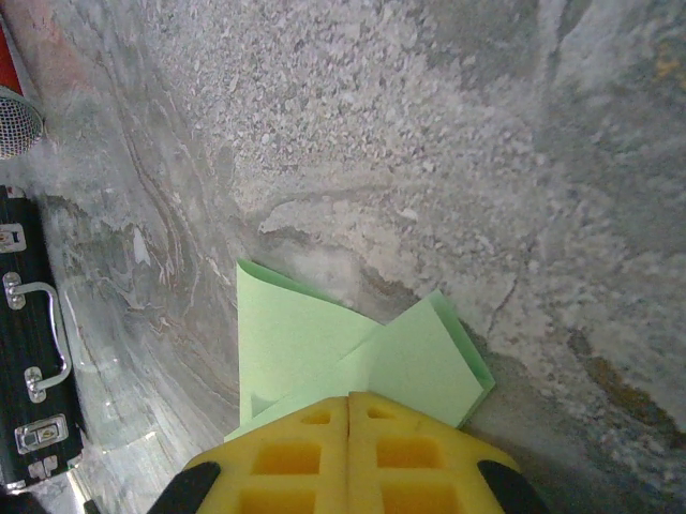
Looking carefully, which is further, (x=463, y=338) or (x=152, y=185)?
(x=152, y=185)

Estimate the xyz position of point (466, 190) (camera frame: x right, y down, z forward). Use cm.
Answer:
(2.0, -1.1, 6.7)

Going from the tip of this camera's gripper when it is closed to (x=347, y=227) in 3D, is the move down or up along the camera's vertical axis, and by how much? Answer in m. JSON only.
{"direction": "up", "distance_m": 0.042}

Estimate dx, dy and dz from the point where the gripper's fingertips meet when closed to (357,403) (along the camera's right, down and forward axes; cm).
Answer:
(0.2, -0.6, -0.9)

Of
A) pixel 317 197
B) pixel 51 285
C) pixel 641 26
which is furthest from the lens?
pixel 51 285

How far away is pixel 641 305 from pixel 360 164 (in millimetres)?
52

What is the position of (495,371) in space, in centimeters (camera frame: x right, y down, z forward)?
(2.5, 1.9, 6.8)

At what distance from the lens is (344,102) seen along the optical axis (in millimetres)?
83

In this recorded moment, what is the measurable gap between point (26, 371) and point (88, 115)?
311 mm

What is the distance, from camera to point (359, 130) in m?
0.081

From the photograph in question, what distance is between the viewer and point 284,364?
0.375ft

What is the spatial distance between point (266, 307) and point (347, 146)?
0.052 metres

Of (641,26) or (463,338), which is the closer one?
(641,26)

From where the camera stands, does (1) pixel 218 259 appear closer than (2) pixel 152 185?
Yes

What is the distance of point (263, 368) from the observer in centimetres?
12.3

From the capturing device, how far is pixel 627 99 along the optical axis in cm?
4.9

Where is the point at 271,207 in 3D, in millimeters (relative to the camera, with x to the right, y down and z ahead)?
(-19, -13, 109)

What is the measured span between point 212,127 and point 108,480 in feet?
1.308

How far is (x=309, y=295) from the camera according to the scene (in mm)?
103

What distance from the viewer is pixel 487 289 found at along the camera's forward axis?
6.7 centimetres

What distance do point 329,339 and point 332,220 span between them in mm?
29

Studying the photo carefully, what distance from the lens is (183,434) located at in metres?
0.196

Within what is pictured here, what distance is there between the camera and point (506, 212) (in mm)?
63

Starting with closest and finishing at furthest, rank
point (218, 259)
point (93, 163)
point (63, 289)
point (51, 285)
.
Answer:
point (218, 259)
point (93, 163)
point (63, 289)
point (51, 285)

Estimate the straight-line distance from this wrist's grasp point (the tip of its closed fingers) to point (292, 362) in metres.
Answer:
0.025

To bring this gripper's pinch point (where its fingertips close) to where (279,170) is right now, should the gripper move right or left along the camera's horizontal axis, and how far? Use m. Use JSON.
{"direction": "left", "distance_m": 0.017}

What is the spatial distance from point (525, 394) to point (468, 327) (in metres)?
0.013
